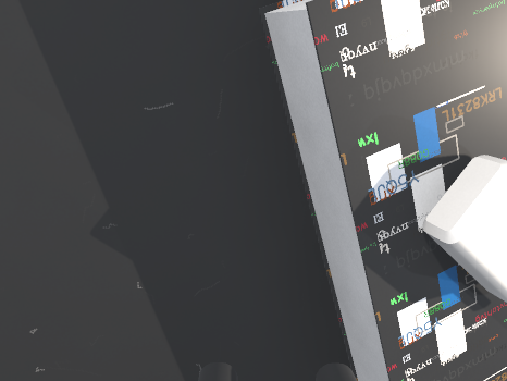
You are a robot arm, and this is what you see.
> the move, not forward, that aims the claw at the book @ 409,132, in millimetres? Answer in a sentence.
The sideways and vertical offset from the gripper's axis to the book @ 409,132 is 44 mm to the right and 63 mm up.
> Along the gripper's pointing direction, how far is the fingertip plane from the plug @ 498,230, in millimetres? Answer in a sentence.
The forward offset of the plug @ 498,230 from the gripper's fingertips along the gripper's pointing direction is 29 mm.
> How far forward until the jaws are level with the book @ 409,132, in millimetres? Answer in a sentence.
The approach-axis offset between the TCP and the book @ 409,132 is 31 mm.
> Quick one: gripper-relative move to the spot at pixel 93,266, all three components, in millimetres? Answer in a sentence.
Expressed in the hand's own frame, the displacement to the spot at pixel 93,266 is 59 mm to the left, 18 mm up and 40 mm forward.
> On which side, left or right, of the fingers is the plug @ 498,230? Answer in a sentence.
The lateral correction needed for the plug @ 498,230 is to the right.
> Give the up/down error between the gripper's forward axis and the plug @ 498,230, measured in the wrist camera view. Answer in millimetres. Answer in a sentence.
According to the wrist camera, the plug @ 498,230 sits relative to the claw's center line at 33 mm up.
